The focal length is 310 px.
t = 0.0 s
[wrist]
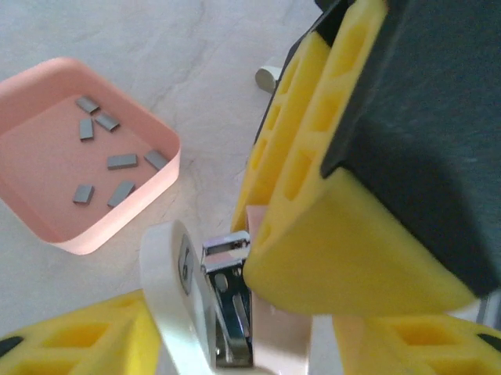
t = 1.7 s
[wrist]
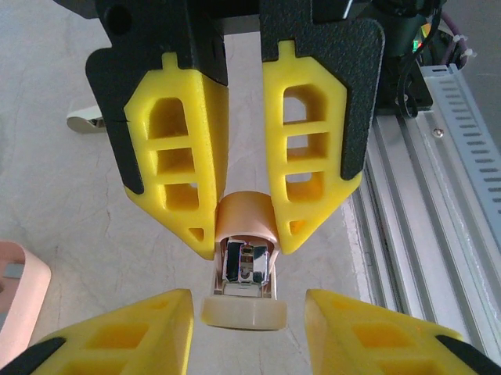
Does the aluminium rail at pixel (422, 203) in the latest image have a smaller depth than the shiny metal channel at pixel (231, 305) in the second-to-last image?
No.
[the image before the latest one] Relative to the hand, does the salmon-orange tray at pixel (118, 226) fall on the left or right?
left
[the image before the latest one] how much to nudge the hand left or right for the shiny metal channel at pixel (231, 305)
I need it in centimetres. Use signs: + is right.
-0.4
